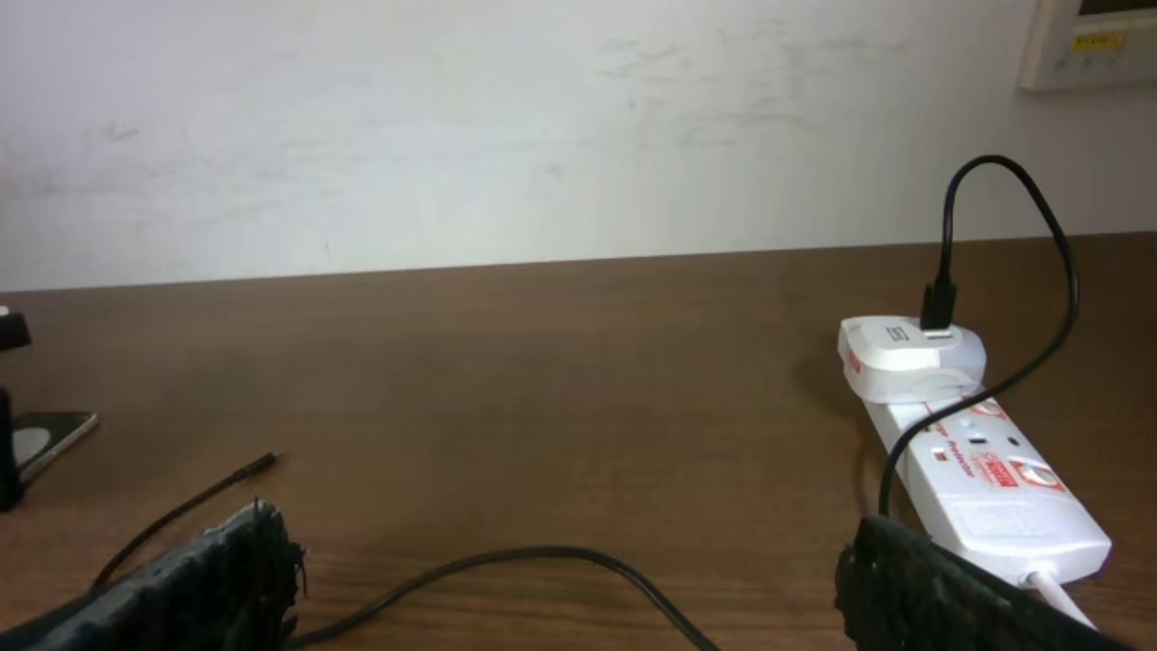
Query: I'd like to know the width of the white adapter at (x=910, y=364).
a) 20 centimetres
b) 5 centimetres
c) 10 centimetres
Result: b
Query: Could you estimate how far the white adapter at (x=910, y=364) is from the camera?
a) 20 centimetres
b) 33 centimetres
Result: b
